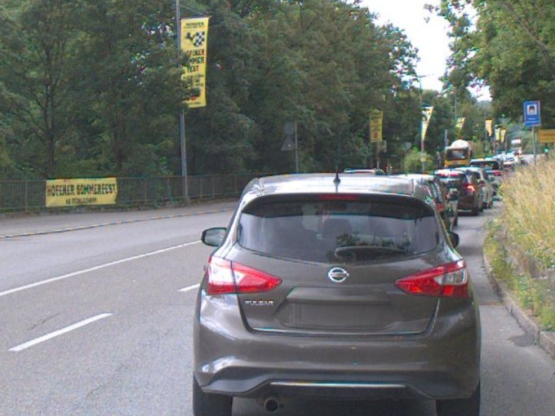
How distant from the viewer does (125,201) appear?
49.7m

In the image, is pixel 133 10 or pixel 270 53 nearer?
pixel 133 10

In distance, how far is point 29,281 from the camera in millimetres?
18338

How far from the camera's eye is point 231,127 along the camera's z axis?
60.3 meters

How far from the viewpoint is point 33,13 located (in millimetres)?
49885

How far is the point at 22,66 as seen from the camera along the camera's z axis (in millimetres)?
50766

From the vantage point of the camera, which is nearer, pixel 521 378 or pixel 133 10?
pixel 521 378

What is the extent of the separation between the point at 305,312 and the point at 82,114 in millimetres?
44861

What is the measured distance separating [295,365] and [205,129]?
54.0 meters

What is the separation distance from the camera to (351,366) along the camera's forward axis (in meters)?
7.55

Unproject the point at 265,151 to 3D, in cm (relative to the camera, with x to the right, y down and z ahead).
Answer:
(-70, -309, 7472)

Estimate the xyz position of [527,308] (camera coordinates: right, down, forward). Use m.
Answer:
(2.65, 1.02, 14.07)

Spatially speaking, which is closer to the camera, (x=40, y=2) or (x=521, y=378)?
(x=521, y=378)

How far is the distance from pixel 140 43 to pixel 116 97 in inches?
88.3

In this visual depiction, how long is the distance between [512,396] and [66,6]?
138ft

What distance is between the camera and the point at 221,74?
66.8 meters

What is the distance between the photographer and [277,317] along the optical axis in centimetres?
767

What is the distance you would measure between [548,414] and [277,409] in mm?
2025

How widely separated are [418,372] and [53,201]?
39.5m

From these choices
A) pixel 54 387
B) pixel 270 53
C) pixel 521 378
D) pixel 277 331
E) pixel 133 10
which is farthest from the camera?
pixel 270 53

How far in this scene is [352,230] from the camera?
7.61 metres

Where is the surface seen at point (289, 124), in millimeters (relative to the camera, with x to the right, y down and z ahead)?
(569, -3986, 66087)

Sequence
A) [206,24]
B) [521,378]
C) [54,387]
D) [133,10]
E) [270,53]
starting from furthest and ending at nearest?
[270,53] → [206,24] → [133,10] → [521,378] → [54,387]
